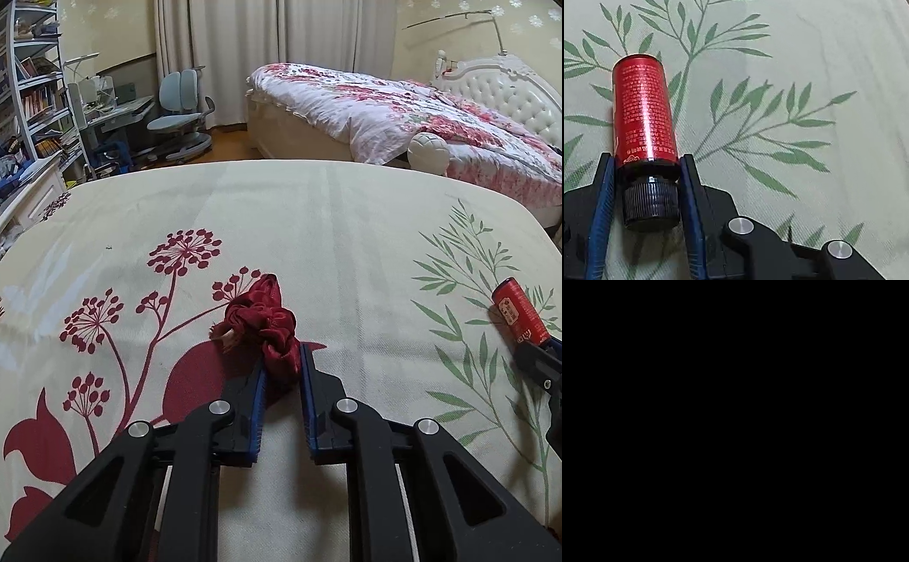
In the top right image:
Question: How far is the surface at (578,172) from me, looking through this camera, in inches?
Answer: 4.8 inches.

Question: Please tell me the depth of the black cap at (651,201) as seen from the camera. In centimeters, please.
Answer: 10.0 centimeters.

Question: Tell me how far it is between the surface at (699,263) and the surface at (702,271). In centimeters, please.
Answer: The distance is about 0.3 centimeters.

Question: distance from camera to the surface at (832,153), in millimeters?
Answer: I'd say 155 millimeters.

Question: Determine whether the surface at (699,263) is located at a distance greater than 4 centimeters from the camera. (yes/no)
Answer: yes

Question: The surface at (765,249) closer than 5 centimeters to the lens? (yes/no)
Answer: no

